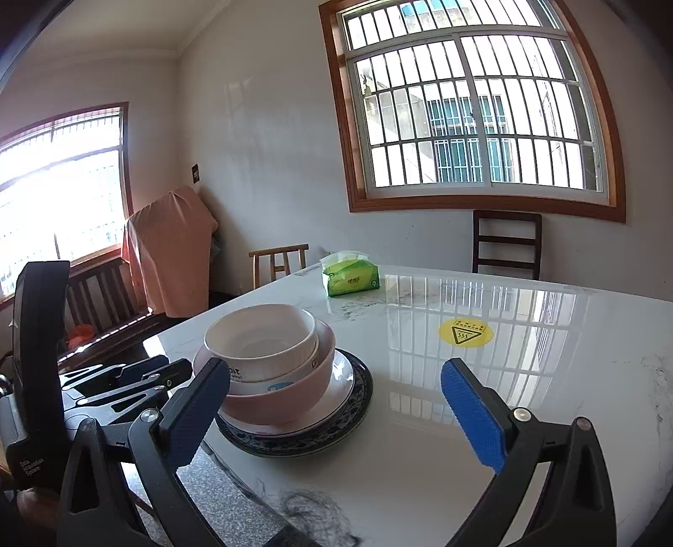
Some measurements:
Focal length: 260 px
measured depth of the green tissue pack ... 618 millimeters
estimated width of the green tissue pack ... 134 millimeters
the white bowl at (263, 342) depth value ... 281 millimeters
depth reading for the white plate at (342, 381) ... 277 millimeters
